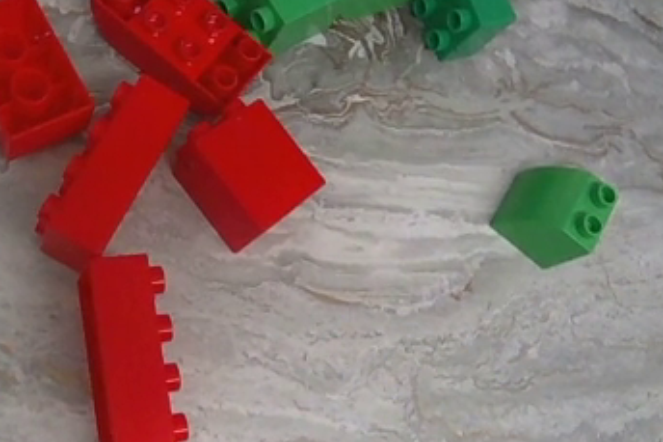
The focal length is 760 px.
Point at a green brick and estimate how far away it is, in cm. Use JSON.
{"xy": [554, 213], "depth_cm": 30.2}
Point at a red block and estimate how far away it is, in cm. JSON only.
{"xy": [35, 103], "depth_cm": 24.8}
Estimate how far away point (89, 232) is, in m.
0.239
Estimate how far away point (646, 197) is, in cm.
35.0
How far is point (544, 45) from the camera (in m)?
0.353
